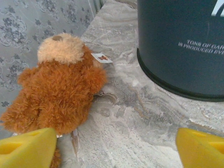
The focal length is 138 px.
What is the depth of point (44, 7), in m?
0.310
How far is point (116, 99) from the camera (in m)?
0.241
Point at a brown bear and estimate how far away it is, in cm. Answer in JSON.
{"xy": [59, 94], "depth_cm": 17.8}
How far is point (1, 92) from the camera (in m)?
0.260
